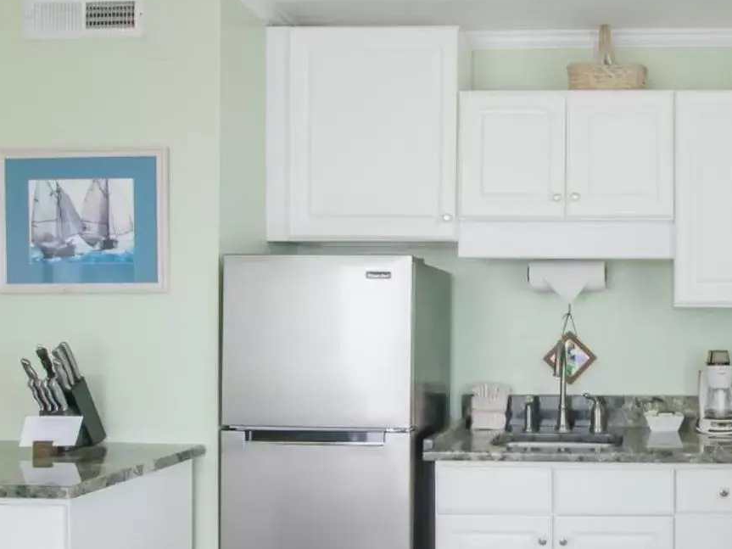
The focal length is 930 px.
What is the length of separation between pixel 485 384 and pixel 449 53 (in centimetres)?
119

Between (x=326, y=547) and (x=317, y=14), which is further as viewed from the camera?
(x=317, y=14)

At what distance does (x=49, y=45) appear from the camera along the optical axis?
3184 mm

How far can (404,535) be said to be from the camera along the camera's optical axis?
2.83 m

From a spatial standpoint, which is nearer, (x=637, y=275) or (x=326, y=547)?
(x=326, y=547)

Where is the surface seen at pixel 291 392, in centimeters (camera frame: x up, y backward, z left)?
(-37, -292, 22)

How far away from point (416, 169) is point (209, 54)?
73 cm

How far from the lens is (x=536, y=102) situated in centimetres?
320

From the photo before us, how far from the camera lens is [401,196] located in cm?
323

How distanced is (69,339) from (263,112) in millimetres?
983

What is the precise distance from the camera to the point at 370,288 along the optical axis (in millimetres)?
2892

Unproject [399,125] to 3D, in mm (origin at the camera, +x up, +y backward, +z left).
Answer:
(504, -3239, -124)

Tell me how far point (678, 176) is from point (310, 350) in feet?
4.49

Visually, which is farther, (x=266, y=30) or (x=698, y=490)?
(x=266, y=30)

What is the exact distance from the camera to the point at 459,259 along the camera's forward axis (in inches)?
142

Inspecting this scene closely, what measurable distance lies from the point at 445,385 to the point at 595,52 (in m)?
1.37

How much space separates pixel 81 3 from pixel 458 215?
1338 mm

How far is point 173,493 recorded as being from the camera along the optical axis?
9.48 ft

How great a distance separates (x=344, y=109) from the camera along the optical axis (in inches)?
129

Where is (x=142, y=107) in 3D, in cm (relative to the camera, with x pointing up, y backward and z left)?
(51, -311, 67)

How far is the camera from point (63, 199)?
10.3 ft
